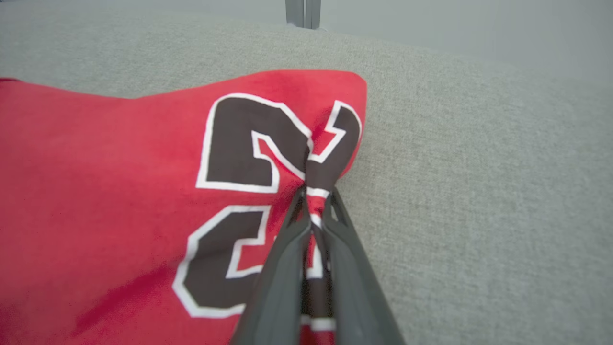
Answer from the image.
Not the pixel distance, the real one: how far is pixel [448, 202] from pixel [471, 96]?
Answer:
10.7 centimeters
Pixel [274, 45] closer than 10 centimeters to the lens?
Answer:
no
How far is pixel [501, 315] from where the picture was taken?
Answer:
9.4 centimeters
